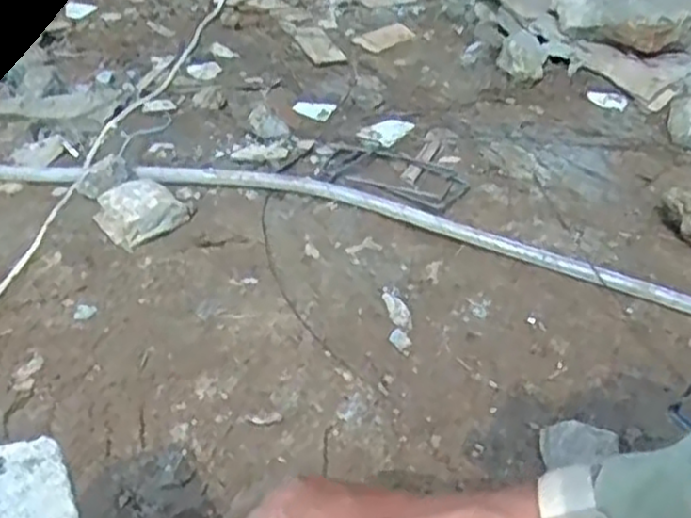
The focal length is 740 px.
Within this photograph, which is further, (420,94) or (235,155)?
(420,94)

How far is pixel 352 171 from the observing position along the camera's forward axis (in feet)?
3.749

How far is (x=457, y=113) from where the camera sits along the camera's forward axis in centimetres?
131.7

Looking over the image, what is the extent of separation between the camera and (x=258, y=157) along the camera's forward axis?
3.771 ft

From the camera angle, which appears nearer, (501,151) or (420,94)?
(501,151)

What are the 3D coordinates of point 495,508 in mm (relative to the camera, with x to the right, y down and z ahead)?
(73, 121, 360)

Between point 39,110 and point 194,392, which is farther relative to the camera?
point 39,110

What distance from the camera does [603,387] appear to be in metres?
0.849

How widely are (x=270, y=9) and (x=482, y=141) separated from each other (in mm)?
702

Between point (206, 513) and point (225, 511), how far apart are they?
0.72 inches

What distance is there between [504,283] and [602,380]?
17.9cm

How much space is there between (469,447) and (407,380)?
103 millimetres

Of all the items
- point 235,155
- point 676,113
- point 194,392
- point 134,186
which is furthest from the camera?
point 676,113

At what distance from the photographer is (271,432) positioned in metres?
0.754

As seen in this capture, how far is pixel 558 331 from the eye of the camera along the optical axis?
0.907 metres

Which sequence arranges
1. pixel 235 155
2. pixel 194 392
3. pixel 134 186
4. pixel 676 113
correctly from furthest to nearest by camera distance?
pixel 676 113, pixel 235 155, pixel 134 186, pixel 194 392

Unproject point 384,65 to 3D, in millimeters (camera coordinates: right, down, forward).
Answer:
(79, -393, 1501)

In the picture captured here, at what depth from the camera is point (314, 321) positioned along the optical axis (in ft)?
2.897

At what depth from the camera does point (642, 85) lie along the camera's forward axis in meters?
1.420

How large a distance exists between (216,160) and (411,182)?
0.305m

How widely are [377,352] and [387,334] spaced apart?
0.034 m

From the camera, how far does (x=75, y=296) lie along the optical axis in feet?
2.978

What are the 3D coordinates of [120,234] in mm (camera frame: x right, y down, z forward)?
(-296, -32, 973)
